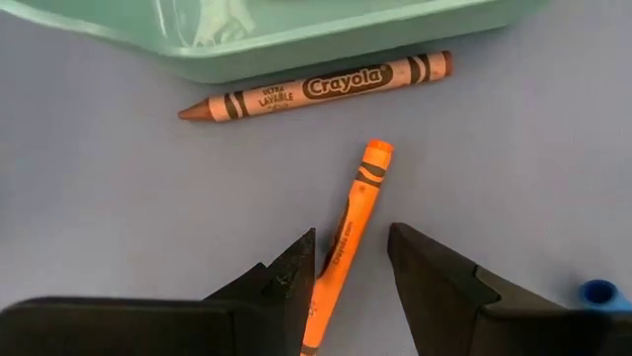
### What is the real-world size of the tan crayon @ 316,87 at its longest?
It measures roughly 87 mm.

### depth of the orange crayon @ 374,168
About 97 mm.

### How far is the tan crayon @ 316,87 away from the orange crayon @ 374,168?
Approximately 31 mm.

